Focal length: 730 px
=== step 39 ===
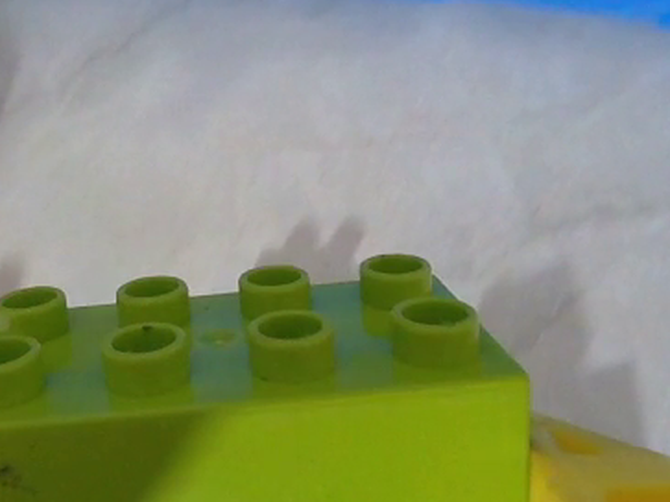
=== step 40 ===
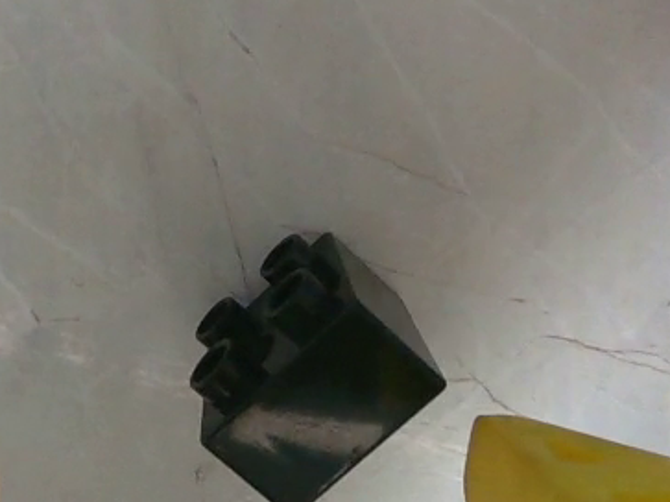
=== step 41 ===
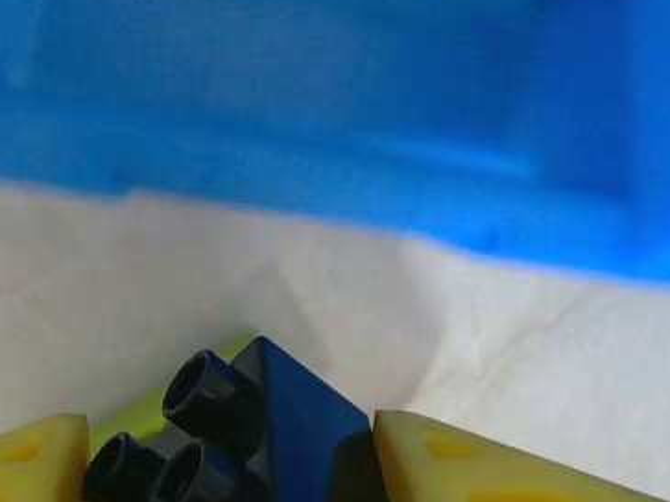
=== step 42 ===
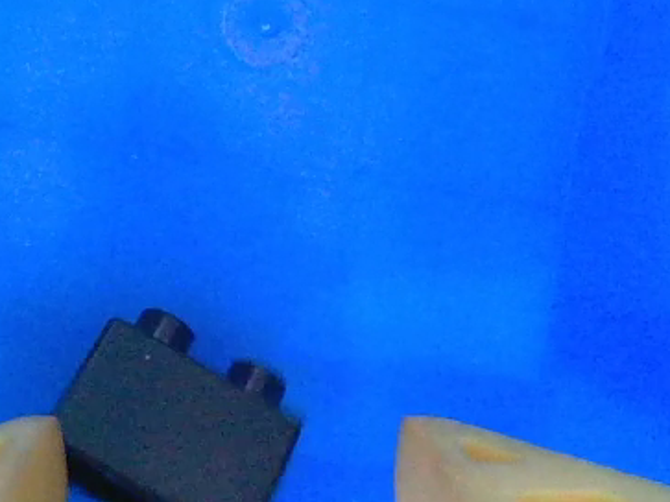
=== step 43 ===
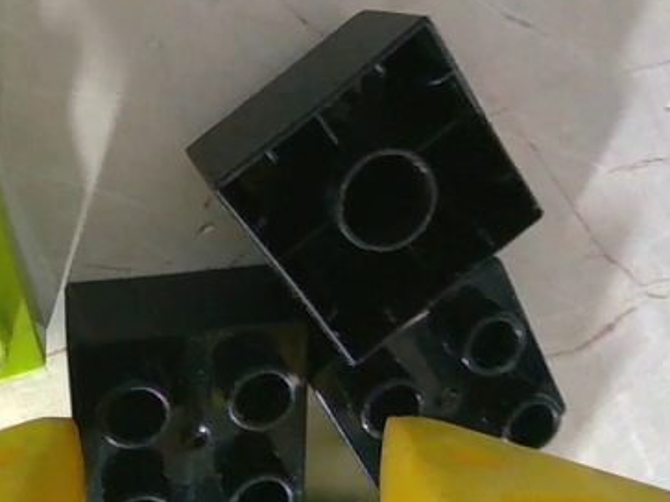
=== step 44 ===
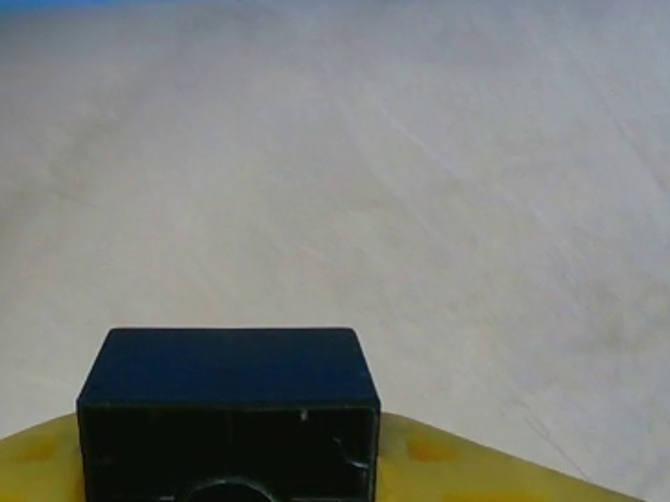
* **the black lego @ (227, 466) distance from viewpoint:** 7.9cm
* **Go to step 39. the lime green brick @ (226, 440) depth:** 7.4cm
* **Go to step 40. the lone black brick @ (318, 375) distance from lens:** 10.5cm
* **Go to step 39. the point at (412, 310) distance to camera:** 8.7cm
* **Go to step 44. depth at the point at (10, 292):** 19.1cm
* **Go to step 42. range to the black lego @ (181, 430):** 10.5cm
